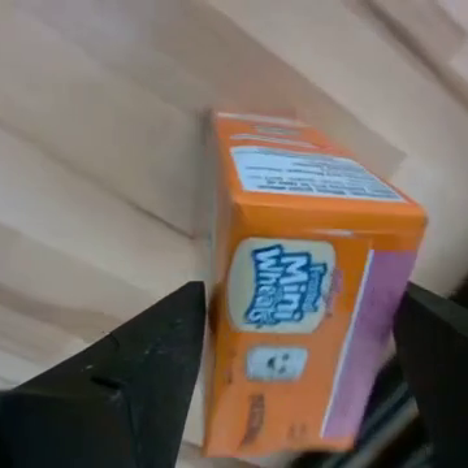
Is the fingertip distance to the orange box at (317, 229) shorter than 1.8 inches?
yes

